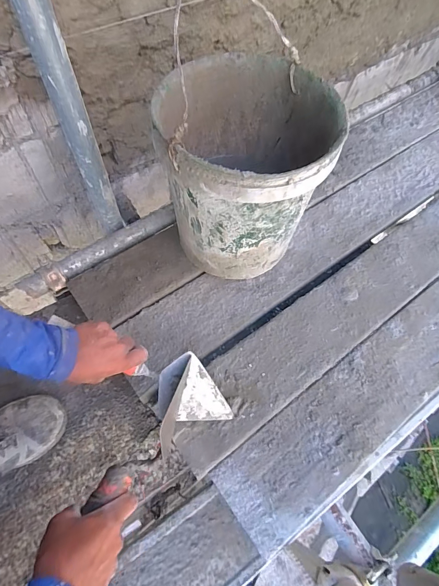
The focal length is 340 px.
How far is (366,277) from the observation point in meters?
0.764

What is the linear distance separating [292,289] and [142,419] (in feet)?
1.344

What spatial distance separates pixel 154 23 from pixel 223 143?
0.265 metres

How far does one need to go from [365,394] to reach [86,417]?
20.95 inches

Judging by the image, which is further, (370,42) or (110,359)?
(370,42)

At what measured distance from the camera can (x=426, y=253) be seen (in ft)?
2.651

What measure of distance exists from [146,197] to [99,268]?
0.446 m

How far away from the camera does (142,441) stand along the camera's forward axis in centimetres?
63.1

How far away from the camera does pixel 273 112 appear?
2.205 feet

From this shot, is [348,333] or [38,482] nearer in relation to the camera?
[38,482]

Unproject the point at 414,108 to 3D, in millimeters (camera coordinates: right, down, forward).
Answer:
(611, -575, 1067)

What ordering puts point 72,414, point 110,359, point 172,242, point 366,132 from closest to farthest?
point 110,359 → point 72,414 → point 172,242 → point 366,132

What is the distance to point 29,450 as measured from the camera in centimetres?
58.0

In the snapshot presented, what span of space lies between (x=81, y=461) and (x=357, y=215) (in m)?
0.819

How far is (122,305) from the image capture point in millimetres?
703

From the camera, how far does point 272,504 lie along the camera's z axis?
556mm

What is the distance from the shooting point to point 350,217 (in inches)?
33.89

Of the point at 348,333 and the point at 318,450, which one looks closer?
the point at 318,450

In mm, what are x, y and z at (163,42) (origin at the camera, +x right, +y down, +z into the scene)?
(-119, -538, 733)

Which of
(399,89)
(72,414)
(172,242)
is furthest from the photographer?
(399,89)

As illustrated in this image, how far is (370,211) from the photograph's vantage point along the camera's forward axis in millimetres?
874

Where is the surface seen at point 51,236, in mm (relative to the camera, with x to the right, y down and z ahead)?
(-497, -166, 1010)

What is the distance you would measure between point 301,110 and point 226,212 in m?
0.262
